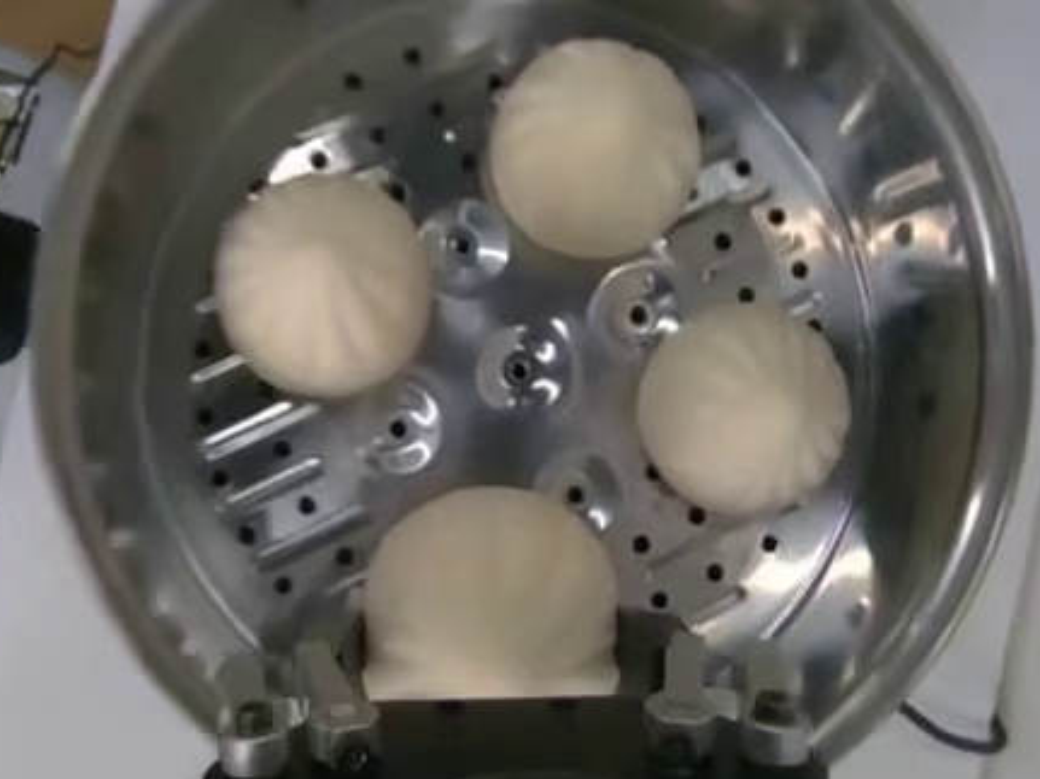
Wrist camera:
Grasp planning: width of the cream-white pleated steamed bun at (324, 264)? About 7.0 cm
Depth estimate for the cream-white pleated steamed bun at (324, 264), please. About 25.0 cm
